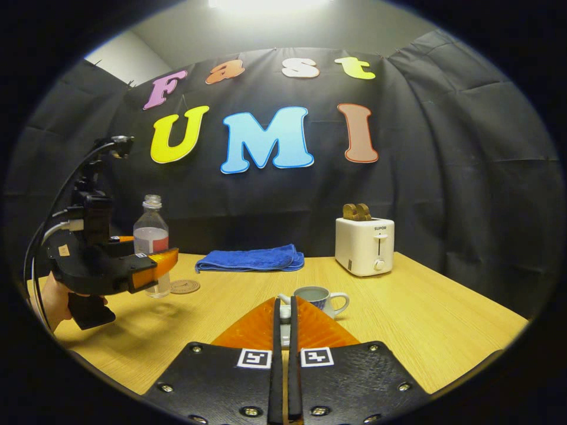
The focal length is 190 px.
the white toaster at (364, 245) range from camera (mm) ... 448
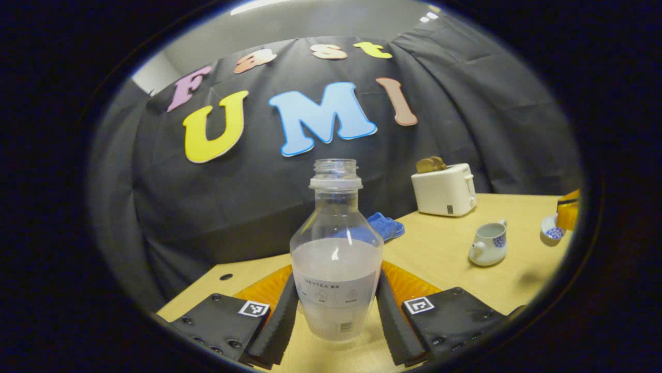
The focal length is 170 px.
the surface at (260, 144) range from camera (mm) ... 561
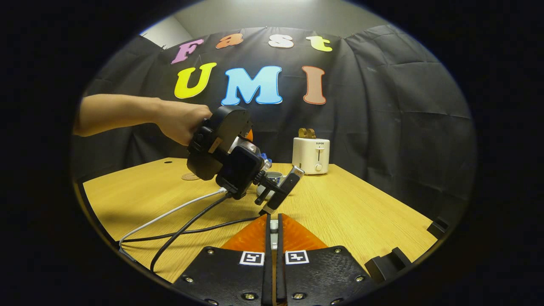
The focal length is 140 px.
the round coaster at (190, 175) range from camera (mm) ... 471
